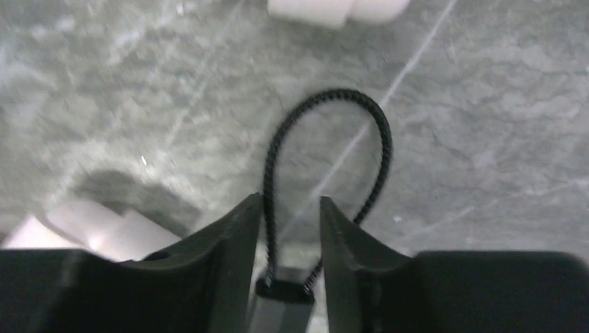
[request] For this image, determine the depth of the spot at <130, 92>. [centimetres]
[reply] 13
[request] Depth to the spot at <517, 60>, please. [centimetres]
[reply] 15
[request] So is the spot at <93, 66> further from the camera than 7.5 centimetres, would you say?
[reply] yep
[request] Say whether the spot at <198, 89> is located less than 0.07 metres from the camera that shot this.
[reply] nope
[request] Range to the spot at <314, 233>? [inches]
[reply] 6
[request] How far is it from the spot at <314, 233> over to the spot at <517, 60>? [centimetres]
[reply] 14
